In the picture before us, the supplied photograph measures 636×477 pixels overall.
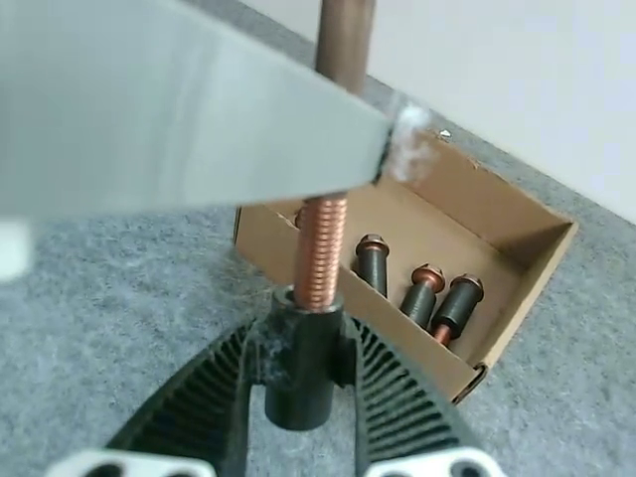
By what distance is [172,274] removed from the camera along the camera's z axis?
0.811 feet

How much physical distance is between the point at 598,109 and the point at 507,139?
8.1 cm

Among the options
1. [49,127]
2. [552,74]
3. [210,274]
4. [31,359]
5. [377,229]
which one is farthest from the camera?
[552,74]

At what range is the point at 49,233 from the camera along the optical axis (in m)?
0.246

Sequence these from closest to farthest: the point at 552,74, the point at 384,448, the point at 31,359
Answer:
the point at 384,448
the point at 31,359
the point at 552,74

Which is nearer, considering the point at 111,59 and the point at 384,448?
the point at 111,59

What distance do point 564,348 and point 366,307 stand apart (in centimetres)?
15.0

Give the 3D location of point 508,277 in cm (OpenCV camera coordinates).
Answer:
(12.4, 2.7, 31.2)

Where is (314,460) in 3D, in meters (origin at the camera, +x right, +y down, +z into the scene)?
(-0.007, 0.097, 0.196)

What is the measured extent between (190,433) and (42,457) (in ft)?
0.437

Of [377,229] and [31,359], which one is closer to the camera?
[31,359]

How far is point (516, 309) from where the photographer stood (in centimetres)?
22.7

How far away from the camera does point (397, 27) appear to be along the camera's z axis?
0.455 meters

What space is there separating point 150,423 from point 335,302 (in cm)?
4.9

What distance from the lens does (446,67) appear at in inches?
17.47

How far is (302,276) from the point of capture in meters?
0.105

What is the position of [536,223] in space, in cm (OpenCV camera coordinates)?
(14.0, -1.1, 30.5)

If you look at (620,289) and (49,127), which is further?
(620,289)

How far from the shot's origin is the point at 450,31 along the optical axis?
42.7 centimetres

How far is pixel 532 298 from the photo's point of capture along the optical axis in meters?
0.224

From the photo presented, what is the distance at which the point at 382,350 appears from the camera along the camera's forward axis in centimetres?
10.9

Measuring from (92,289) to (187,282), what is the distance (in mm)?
46

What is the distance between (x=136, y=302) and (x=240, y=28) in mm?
389
